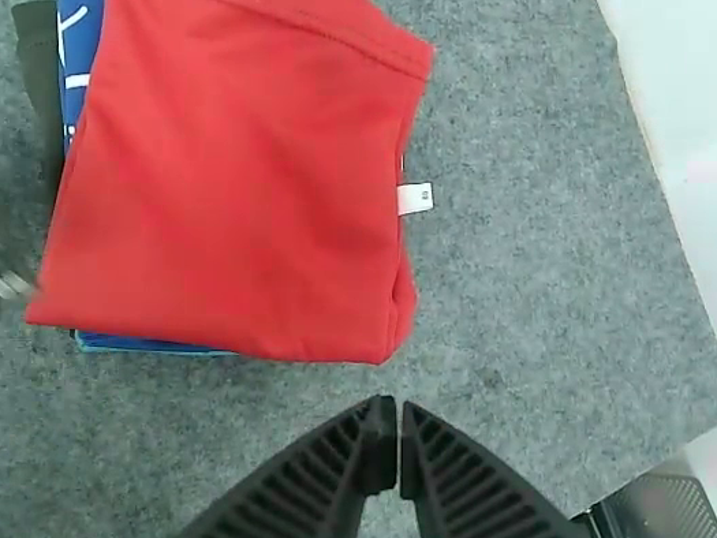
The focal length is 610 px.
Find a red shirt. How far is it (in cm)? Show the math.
Location: (232, 165)
Endpoints: (65, 155), (401, 179)
Span in the image = sqrt((401 - 65)**2 + (179 - 155)**2) = 337 px
Actual span ~ 13.9 cm
Depth = focal length * actual span / span in the image = 610 * 13.9 / 337 = 25.2 cm
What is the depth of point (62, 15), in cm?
25.6
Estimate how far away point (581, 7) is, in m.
0.462
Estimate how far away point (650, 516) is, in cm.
111.8
